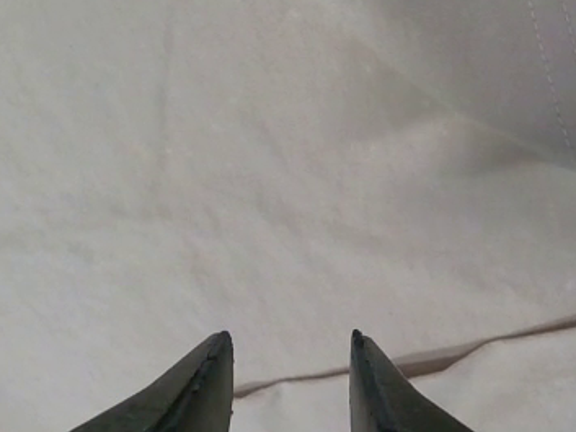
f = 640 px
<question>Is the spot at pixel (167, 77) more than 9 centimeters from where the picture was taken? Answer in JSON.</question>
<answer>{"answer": true}</answer>
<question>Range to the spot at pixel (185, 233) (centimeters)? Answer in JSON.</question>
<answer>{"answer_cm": 22.2}</answer>
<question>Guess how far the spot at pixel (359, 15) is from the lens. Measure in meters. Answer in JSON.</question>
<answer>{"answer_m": 0.161}</answer>
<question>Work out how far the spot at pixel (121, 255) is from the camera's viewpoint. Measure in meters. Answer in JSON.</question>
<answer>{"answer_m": 0.239}</answer>
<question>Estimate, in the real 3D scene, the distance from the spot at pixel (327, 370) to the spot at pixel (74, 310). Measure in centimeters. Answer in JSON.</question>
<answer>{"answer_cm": 11.0}</answer>
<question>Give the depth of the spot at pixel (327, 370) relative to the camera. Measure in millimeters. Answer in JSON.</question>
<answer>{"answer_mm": 239}</answer>
